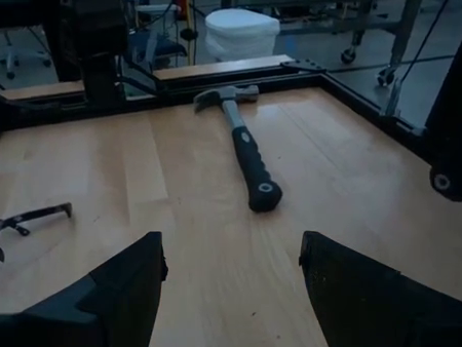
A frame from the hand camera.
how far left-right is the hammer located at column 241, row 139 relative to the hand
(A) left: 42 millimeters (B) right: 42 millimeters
(B) right: 42 millimeters
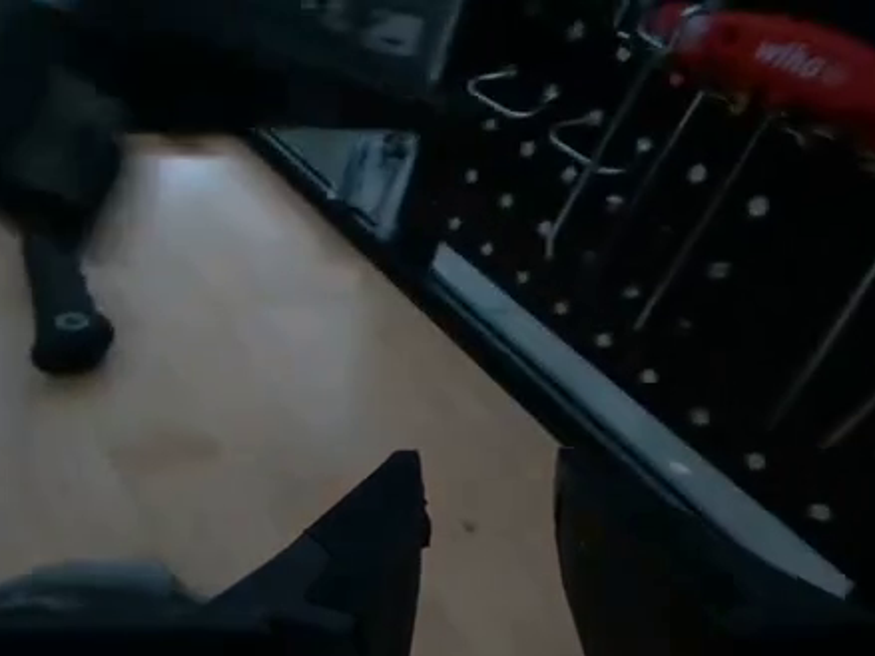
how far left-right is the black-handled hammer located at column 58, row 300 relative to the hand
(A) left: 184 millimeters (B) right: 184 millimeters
(A) left: 184 millimeters
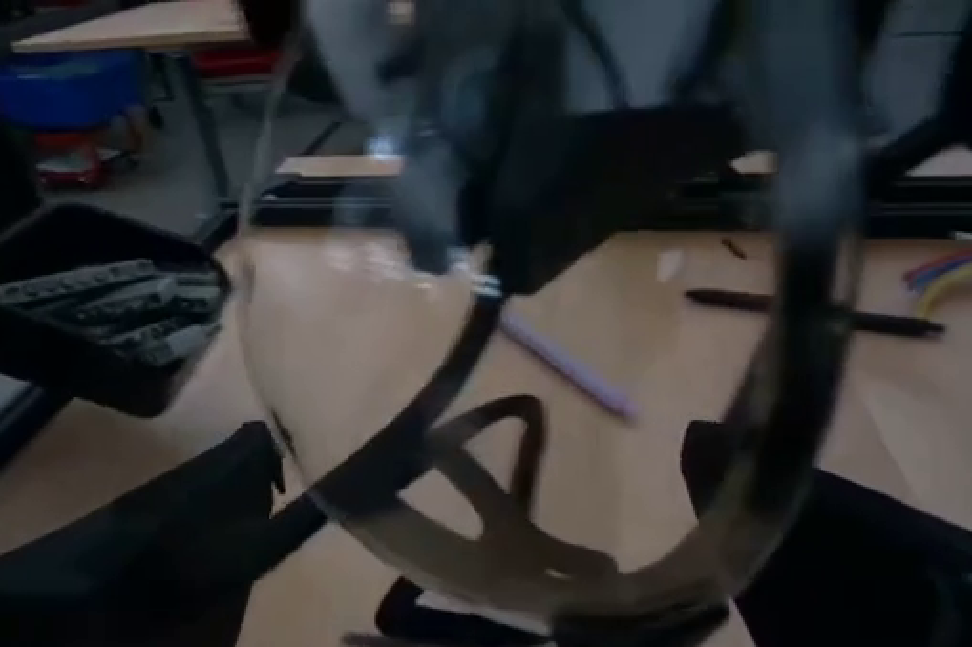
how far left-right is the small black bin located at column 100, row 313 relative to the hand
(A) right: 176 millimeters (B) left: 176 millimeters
(B) left: 176 millimeters
